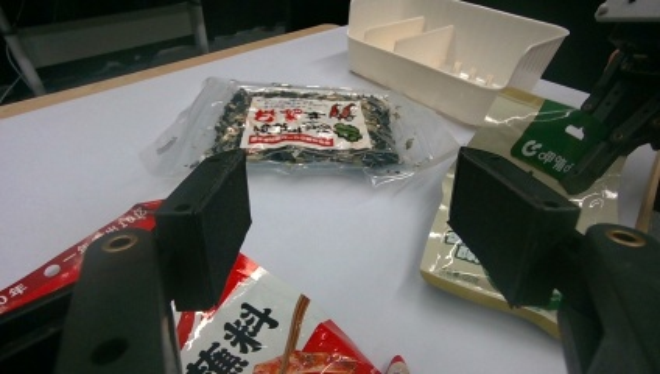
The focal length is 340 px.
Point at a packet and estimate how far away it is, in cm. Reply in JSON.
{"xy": [310, 128], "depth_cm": 32.6}
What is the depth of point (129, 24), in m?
1.505
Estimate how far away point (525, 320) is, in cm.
21.0
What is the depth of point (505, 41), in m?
0.425
